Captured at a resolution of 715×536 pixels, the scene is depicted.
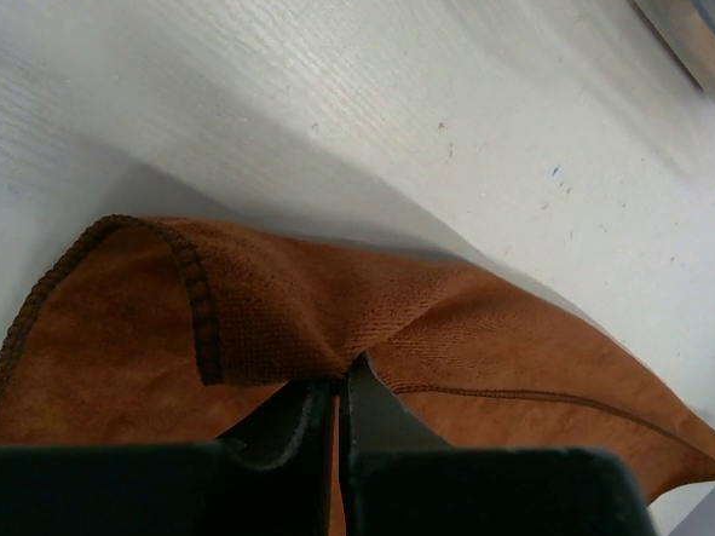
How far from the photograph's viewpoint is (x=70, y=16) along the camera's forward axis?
0.129 m

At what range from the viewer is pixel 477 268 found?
0.241 m

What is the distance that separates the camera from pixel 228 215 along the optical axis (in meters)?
0.175

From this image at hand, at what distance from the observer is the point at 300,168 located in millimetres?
179

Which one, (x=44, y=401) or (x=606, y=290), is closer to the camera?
(x=44, y=401)

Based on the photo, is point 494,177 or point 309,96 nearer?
point 309,96

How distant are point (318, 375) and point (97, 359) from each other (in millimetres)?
107

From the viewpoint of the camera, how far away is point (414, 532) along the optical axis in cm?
3.0

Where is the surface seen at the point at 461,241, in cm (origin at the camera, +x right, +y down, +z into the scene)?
(5.1, -1.3, 23.2)

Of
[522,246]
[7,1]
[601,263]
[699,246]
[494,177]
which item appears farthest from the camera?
[699,246]

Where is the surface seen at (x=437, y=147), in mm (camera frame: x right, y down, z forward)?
(34, -52, 200)

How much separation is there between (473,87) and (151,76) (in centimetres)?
12.2

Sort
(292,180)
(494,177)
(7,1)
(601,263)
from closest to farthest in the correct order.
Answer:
(7,1) → (292,180) → (494,177) → (601,263)

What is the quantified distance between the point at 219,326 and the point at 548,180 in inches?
7.40

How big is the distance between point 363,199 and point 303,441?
0.440 ft

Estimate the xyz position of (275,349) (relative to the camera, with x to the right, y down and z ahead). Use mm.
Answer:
(-20, 20, 117)

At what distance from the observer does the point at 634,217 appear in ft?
0.929

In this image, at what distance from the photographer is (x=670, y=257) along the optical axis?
32.4 cm

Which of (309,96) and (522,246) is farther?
(522,246)

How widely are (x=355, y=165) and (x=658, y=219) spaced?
8.77 inches

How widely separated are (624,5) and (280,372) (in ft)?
0.715

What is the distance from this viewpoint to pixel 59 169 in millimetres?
146

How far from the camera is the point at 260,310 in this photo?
11.9cm
